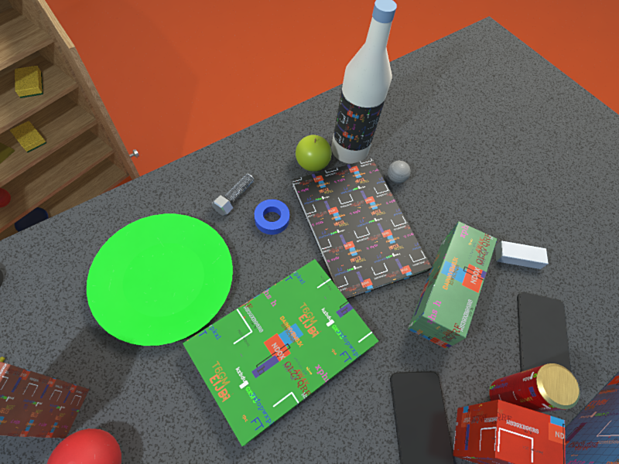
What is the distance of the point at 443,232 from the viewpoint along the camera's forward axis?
2.421 feet

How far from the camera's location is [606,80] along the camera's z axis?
90.60 inches

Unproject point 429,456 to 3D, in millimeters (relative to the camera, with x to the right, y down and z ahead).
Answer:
(166, 310, 557)

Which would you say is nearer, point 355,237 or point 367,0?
point 355,237

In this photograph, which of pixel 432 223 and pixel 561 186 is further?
pixel 561 186

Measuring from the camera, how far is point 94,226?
69.2 cm

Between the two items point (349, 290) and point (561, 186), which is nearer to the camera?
point (349, 290)

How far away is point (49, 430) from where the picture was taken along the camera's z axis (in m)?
0.499

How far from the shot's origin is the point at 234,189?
2.356 feet

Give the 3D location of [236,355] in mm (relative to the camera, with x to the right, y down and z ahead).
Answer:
(-105, 178, 581)

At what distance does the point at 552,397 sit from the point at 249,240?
0.487 metres

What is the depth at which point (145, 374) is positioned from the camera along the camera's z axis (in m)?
0.587

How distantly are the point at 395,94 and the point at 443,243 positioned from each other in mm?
384

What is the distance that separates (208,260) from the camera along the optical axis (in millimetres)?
669

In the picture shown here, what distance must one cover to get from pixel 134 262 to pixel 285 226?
0.846 ft

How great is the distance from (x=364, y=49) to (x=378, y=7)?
0.221 ft

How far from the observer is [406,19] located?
242.7 centimetres

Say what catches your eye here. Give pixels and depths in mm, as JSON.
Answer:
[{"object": "can", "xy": [538, 389], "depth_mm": 491}, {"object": "box", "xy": [508, 435], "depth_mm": 469}, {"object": "bottle", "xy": [364, 90], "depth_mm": 633}, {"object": "block", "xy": [521, 254], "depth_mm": 699}]
